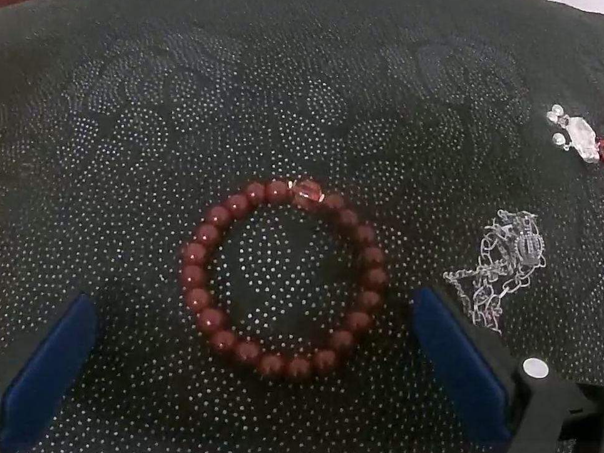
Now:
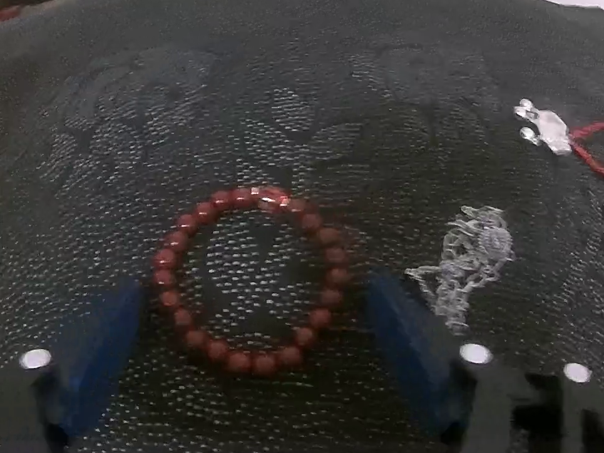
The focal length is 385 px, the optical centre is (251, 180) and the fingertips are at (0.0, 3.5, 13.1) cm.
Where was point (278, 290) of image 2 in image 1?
[314, 291]
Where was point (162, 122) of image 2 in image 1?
[191, 109]
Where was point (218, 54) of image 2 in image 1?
[248, 42]
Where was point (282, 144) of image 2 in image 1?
[317, 138]
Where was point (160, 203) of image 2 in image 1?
[189, 193]
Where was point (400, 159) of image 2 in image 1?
[436, 158]
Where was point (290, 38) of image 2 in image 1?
[321, 30]
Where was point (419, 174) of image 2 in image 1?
[455, 175]
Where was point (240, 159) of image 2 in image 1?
[273, 151]
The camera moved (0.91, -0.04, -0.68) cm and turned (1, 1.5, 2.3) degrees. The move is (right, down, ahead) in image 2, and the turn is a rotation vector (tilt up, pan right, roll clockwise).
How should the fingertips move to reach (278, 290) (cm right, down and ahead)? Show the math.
Match in image 1: (314, 291)
Lens distortion: small
With the camera's turn undone = (314, 291) rotated by (-1, -1.5, -2.3) degrees = (309, 295)
Disparity in x = 309 - 278 = 31 px
Pixels from centre = 309 - 251 = 58 px
Depth = (focal length * move right - pixels from centre * move ahead) / disparity = (385 * 0.91 - 58 * (-0.68)) / 31 = (350.35 - (-39.44)) / 31 = 389.79 / 31 = 12.6 cm
Right of the camera = (x - centre x) * depth / focal length = (278 - 251) * 12.6 / 385 = 0.9 cm
Down from the camera = (y - centre y) * depth / focal length = (290 - 180) * 12.6 / 385 = 3.6 cm
Offset = (right, down, depth) - fingertips = (0.9, 3.6, 12.6) - (0.0, 3.5, 13.1) = (0.9, 0.1, -0.5) cm
Between the fingers? yes
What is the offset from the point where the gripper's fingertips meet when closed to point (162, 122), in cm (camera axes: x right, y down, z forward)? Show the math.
Match in image 1: (191, 109)
Lens distortion: too large to triangulate
Depth by eye ~ 17.1 cm
Right of the camera = (x - centre x) * depth / focal length = (162 - 251) * 17.1 / 385 = -4.0 cm
Down from the camera = (y - centre y) * depth / focal length = (122 - 180) * 17.1 / 385 = -2.6 cm
Offset = (right, down, depth) - fingertips = (-4.0, -2.6, 17.1) - (0.0, 3.5, 13.1) = (-4.0, -6.1, 4.0) cm
Between the fingers? no
